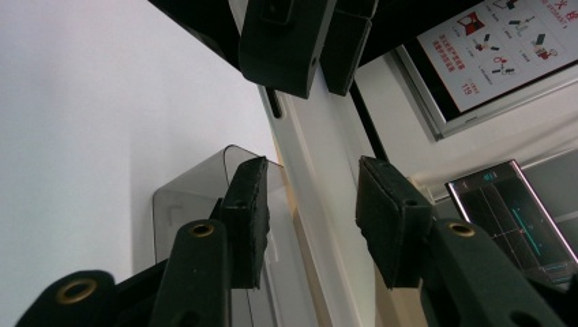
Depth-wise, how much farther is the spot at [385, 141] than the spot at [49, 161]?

Approximately 1245 millimeters

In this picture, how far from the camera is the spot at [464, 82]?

Approximately 1341 millimeters

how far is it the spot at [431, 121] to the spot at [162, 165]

Approximately 1329 millimeters

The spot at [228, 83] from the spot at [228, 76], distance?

Approximately 19 millimeters

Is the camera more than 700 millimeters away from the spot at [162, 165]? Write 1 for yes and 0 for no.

0

